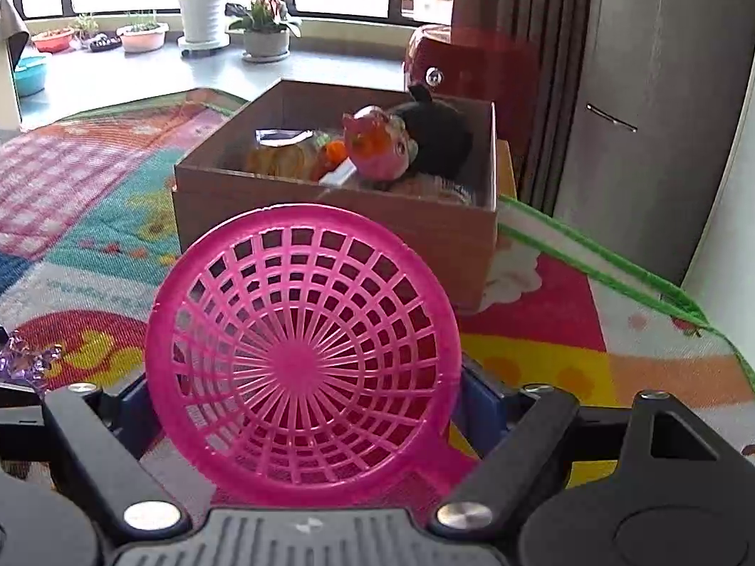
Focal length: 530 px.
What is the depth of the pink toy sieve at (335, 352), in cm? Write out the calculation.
True size ~ 7.4 cm
Endpoints: (146, 371), (459, 340)
Apparent size = sqrt((459 - 146)**2 + (371 - 340)**2) = 315 px
Depth = focal length * true size / apparent size = 530 * 7.4 / 315 = 12.5 cm
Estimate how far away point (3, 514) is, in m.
0.05
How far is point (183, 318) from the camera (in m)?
0.12
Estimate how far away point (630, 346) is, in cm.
27.5
